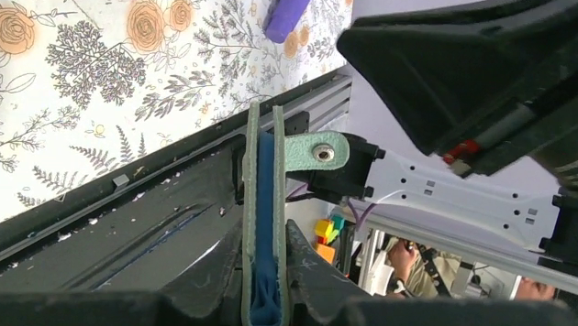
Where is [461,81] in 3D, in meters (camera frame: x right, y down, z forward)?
(0.080, -0.038, 0.188)

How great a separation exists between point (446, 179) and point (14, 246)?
1.352ft

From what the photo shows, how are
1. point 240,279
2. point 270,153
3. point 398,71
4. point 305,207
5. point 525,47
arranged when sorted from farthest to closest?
point 305,207
point 398,71
point 525,47
point 270,153
point 240,279

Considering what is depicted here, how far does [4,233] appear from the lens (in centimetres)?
24.8

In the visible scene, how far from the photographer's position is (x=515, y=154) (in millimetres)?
178

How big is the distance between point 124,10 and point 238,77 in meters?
0.171

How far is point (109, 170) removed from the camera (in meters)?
0.314

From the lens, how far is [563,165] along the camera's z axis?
17.7 cm

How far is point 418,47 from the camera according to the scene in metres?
0.193

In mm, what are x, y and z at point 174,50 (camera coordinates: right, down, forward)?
(-102, -100, 349)

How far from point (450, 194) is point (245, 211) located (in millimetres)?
391

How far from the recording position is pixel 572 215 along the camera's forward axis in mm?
413

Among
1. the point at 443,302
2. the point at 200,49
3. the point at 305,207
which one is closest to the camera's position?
the point at 443,302

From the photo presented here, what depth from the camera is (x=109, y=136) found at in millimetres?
307

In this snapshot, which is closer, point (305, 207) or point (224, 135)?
point (224, 135)

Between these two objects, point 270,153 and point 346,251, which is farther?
point 346,251

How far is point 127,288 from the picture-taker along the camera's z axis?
0.361m

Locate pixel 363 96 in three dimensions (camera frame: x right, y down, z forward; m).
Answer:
(0.151, -0.135, 0.813)

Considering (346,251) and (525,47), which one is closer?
(525,47)

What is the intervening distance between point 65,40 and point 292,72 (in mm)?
349

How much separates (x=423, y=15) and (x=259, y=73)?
0.301 metres

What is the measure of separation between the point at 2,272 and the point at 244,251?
243mm

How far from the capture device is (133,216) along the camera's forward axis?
1.147 ft
